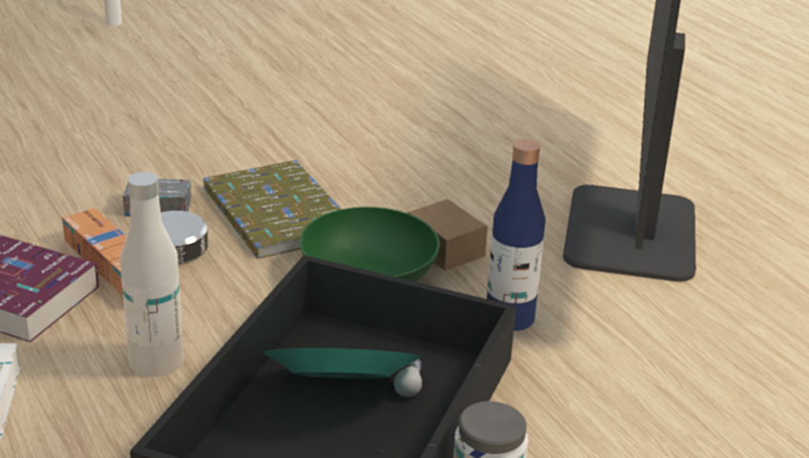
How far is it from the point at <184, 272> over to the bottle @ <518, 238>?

Roughly 0.43 metres.

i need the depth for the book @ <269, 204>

Its depth is about 1.68 metres.

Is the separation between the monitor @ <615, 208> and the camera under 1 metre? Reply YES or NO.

NO

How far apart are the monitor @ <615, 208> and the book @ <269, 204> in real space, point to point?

roughly 0.47 metres

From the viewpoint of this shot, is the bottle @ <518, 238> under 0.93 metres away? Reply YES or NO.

NO

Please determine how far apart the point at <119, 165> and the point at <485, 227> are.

Best guess: 0.56 metres.

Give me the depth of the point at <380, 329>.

It's 1.47 metres away.

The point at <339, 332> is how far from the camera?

Roughly 1.46 metres from the viewpoint.

